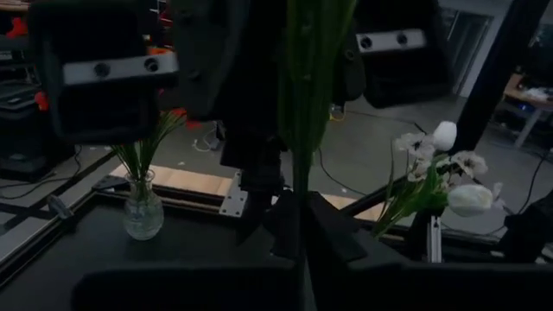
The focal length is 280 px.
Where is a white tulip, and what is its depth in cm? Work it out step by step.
Pixel: (471, 197)
Endpoints: (470, 184), (470, 216)
Span in the image = 216 - 184 = 32 px
True span ≈ 3.2 cm
Depth = focal length * true span / span in the image = 280 * 3.2 / 32 = 28.0 cm
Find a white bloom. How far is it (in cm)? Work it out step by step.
Pixel: (471, 162)
Endpoints: (459, 152), (482, 173)
Span in the image = sqrt((482 - 459)^2 + (173 - 152)^2) = 31 px
True span ≈ 3.5 cm
Depth = focal length * true span / span in the image = 280 * 3.5 / 31 = 31.6 cm
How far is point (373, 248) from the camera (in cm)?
6.3
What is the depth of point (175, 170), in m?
0.77
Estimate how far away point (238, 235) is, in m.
0.59
